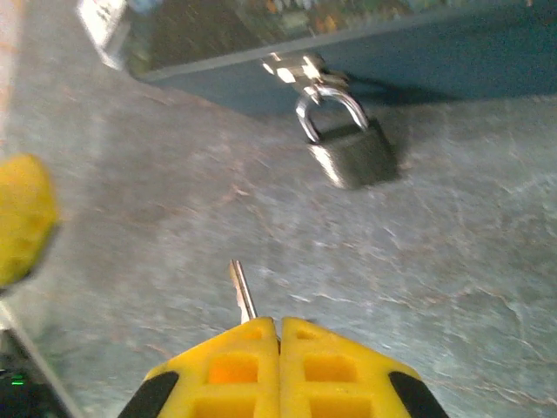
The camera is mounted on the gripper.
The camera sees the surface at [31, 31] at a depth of 419 millimetres.
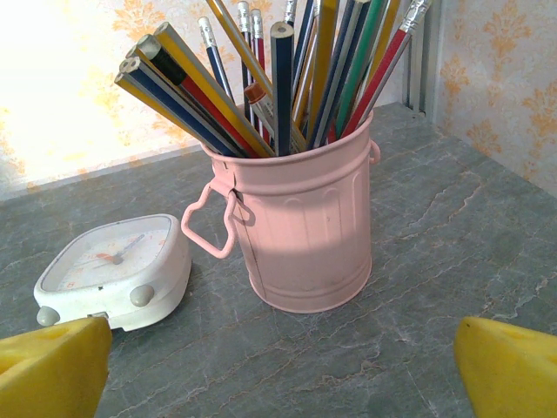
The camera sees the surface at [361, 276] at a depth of 223 millimetres.
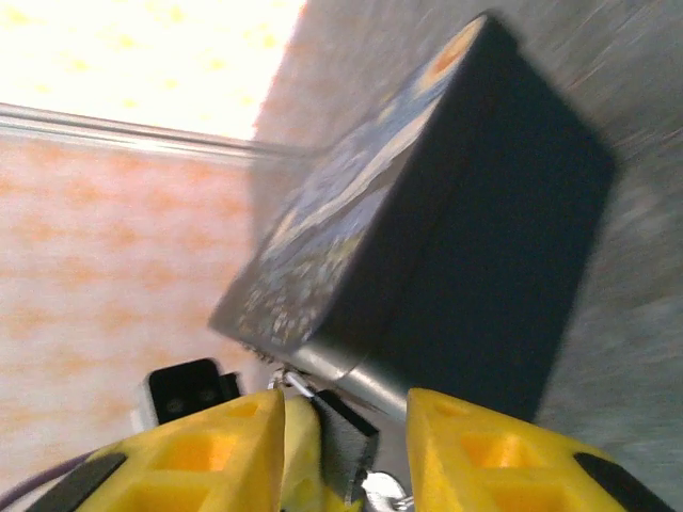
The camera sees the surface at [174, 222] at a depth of 768 millimetres.
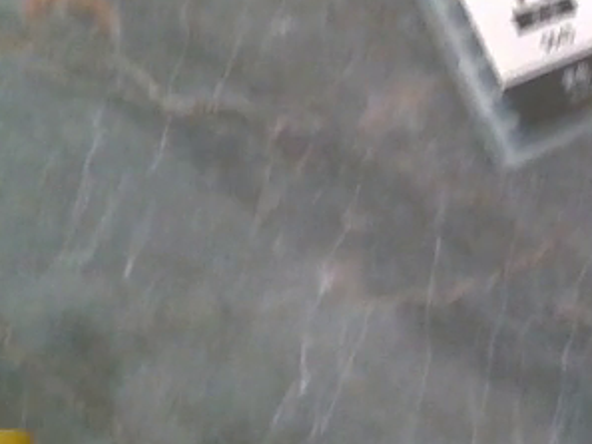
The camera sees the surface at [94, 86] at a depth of 166 millimetres.
